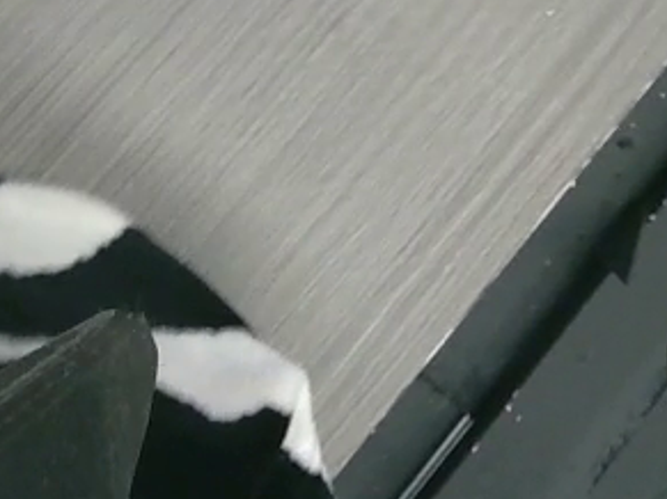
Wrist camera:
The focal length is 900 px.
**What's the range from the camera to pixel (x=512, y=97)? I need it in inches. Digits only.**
14.5

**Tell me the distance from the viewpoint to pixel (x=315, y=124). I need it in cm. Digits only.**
34.7

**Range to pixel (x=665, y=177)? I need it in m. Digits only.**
0.406

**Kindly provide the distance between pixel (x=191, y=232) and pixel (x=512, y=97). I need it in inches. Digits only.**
5.6

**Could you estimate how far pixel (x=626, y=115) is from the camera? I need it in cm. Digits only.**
38.5

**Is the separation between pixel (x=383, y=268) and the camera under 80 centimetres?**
yes

